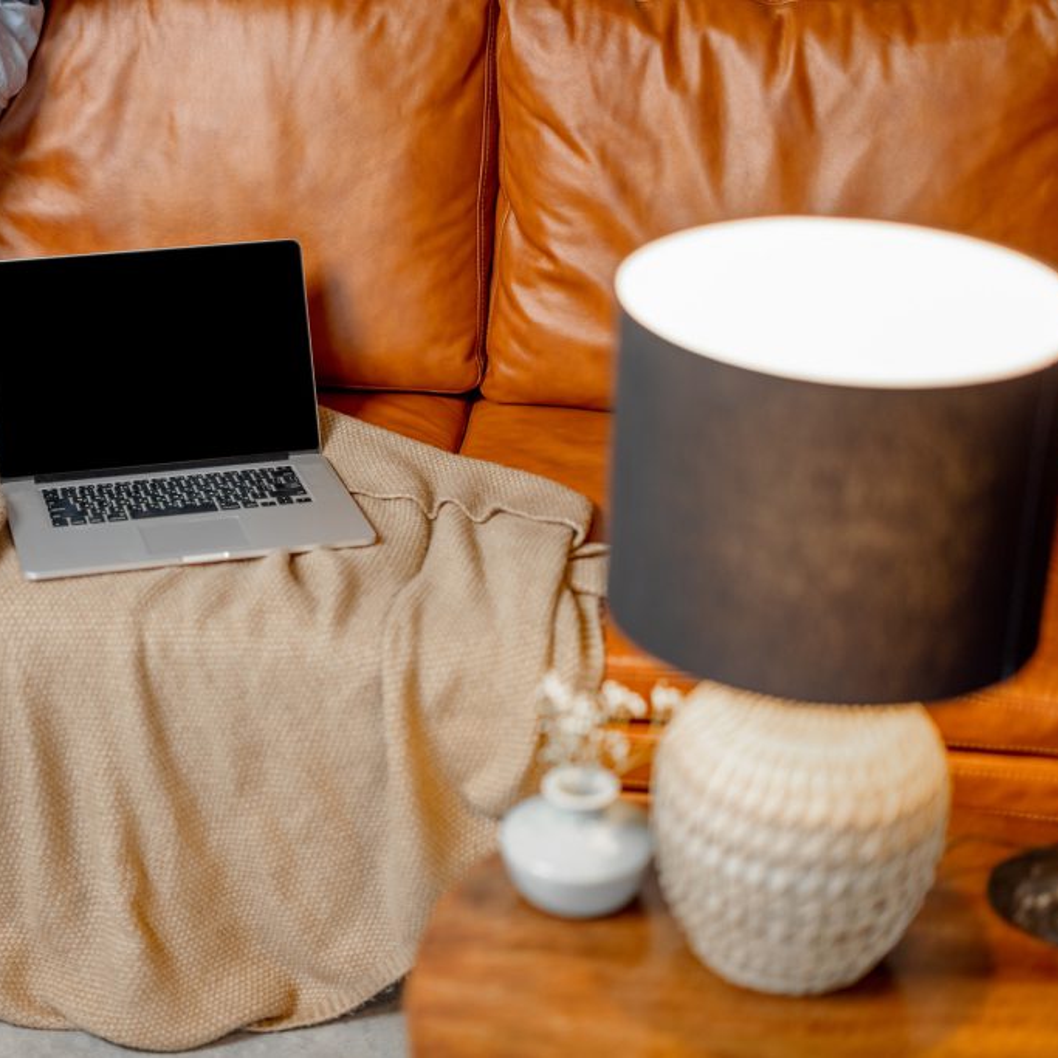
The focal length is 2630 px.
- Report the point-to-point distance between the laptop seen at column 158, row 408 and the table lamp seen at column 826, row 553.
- 0.98 m
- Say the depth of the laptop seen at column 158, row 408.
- 2.52 m
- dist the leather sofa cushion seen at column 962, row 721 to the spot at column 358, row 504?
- 0.59 m
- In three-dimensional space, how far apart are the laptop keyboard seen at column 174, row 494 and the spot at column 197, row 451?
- 0.09 m
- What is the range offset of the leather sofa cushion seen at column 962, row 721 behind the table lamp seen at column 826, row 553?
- 0.56 m
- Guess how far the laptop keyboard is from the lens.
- 2.46 m
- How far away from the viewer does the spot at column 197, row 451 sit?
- 2.53 m
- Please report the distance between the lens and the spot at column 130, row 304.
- 2.51 m
